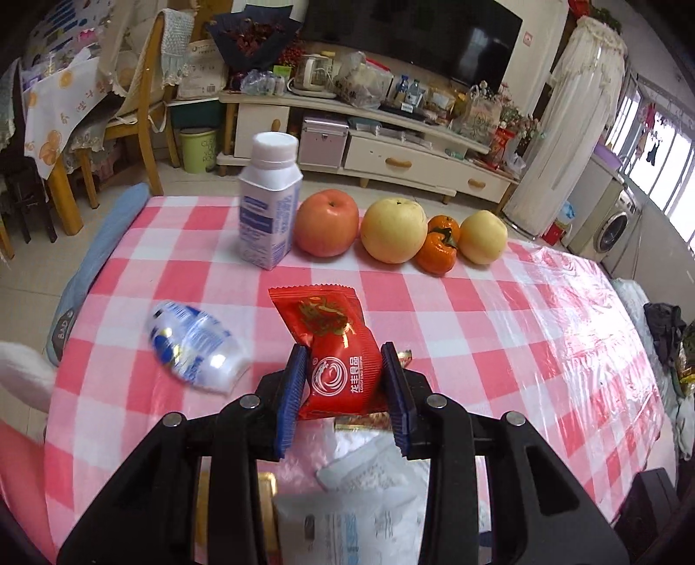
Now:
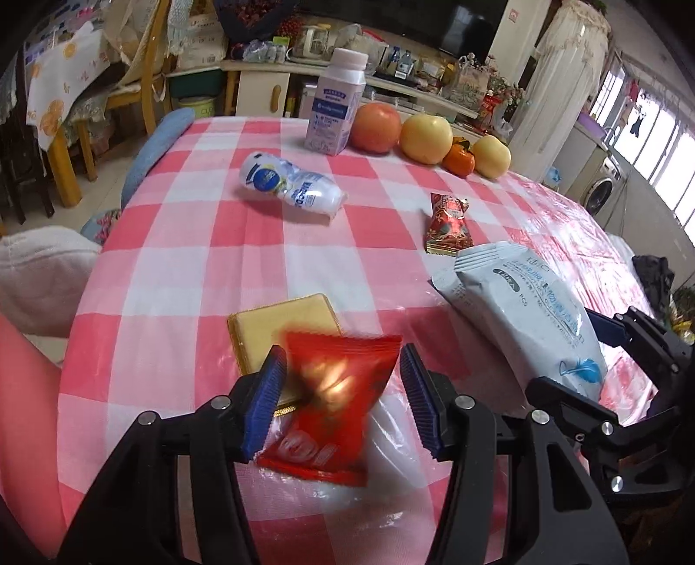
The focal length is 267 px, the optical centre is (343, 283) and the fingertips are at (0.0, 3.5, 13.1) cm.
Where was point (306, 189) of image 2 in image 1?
[198, 366]
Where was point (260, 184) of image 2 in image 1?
[160, 350]
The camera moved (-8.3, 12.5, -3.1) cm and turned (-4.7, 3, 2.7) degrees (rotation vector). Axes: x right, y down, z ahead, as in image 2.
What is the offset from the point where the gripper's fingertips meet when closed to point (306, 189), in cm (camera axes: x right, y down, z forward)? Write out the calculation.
Same point in image 1: (198, 366)
Lens distortion: too large to triangulate
Depth by eye ≈ 19.6 cm
Right of the camera ≈ -2.8 cm
Down from the camera ≈ -7.3 cm
From the fingertips = (right, down, depth) - fingertips = (-2.8, -7.3, 19.6) - (0.0, 3.5, 13.1) = (-2.8, -10.8, 6.5) cm
Between the fingers? no
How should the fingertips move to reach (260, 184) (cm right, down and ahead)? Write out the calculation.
Same point in image 1: (160, 350)
Lens distortion: too large to triangulate
Depth by eye ≈ 19.3 cm
Right of the camera ≈ -6.5 cm
Down from the camera ≈ -7.8 cm
From the fingertips = (right, down, depth) - fingertips = (-6.5, -7.8, 19.3) - (0.0, 3.5, 13.1) = (-6.5, -11.3, 6.2) cm
Between the fingers? no
